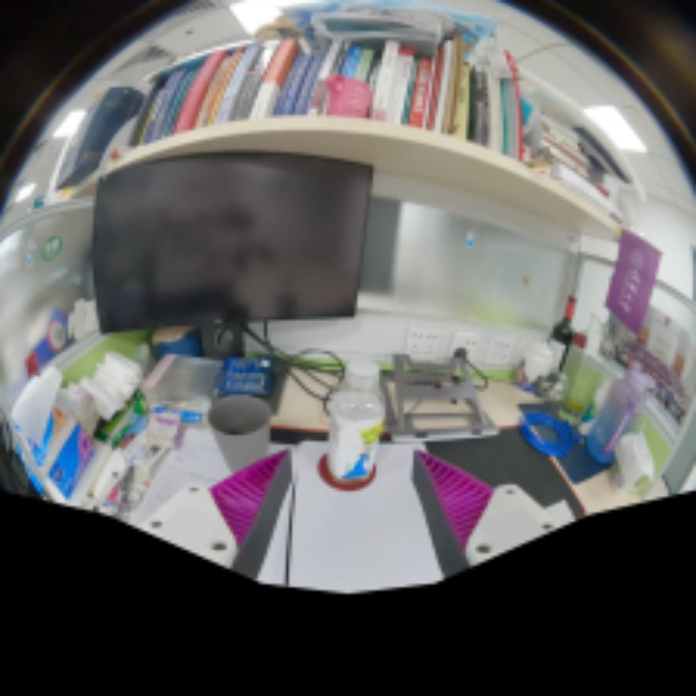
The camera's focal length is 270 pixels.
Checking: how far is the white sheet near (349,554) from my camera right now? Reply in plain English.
Along the camera's viewing axis, the white sheet near (349,554) is 25.2 cm out.
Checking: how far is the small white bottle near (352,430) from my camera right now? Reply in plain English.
Along the camera's viewing axis, the small white bottle near (352,430) is 30.9 cm out.
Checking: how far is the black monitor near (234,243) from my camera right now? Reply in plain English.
Along the camera's viewing axis, the black monitor near (234,243) is 42.7 cm out.
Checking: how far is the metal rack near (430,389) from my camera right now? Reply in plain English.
Along the camera's viewing axis, the metal rack near (430,389) is 53.9 cm out.
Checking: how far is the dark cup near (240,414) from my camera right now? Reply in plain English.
Along the camera's viewing axis, the dark cup near (240,414) is 36.6 cm out.
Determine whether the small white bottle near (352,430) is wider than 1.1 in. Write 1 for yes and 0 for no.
1
